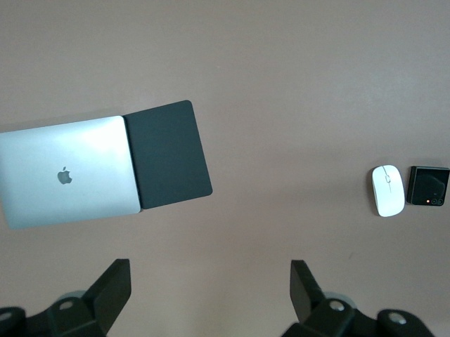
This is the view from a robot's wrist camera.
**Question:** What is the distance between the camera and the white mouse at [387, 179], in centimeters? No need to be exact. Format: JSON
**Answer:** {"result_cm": 57}

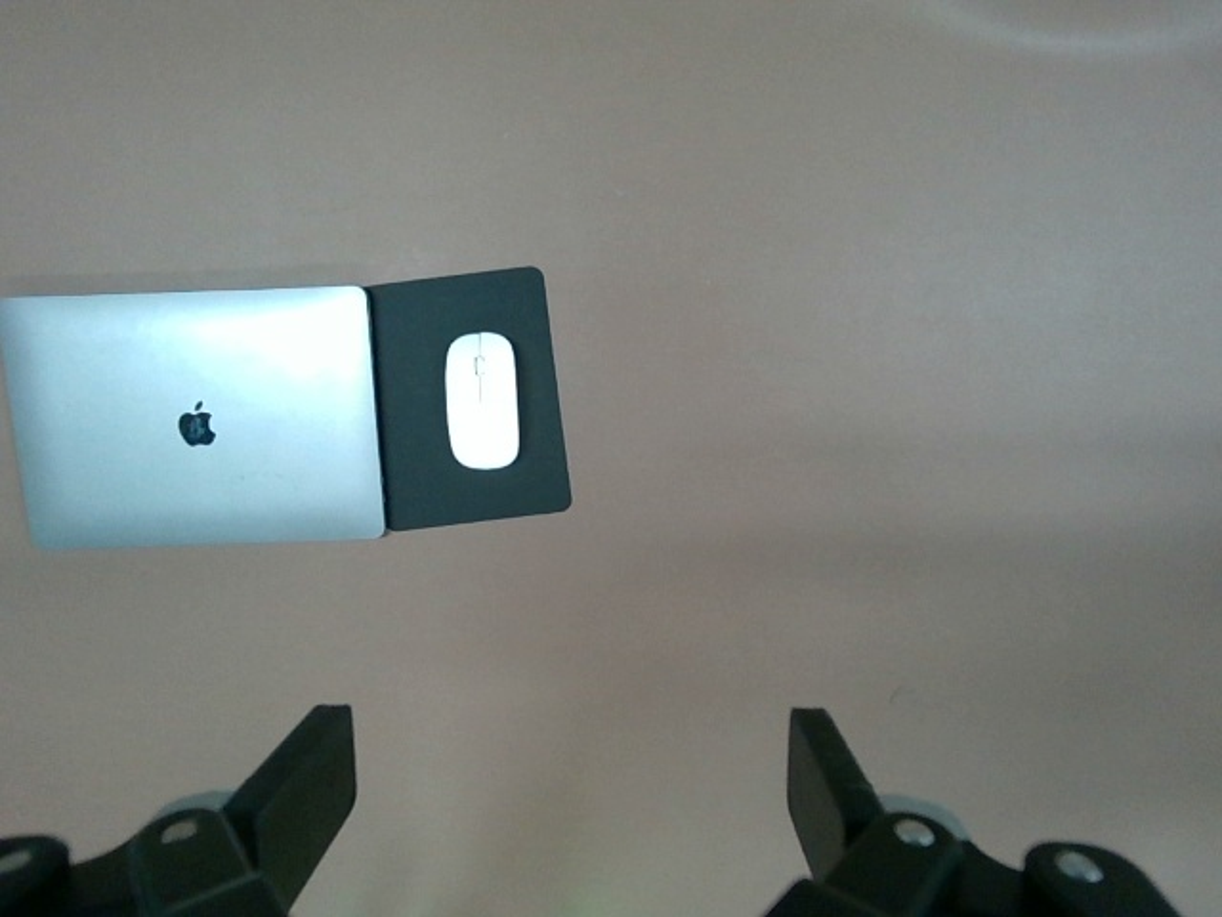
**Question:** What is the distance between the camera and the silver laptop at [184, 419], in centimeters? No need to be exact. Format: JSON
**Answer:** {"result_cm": 61}

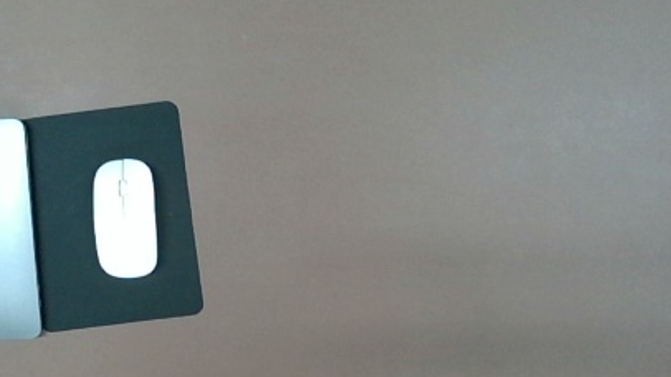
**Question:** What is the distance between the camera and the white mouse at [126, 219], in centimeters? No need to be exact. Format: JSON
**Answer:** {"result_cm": 62}

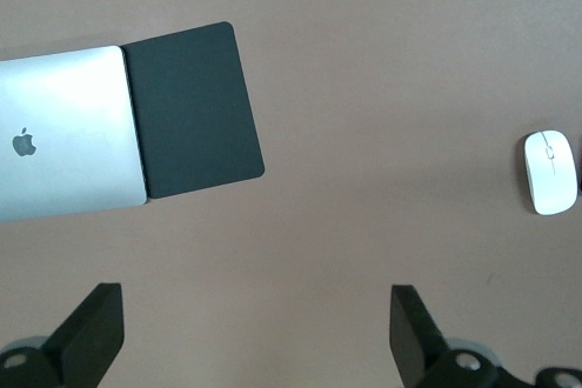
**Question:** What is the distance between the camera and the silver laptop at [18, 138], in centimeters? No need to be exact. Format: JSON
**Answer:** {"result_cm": 60}

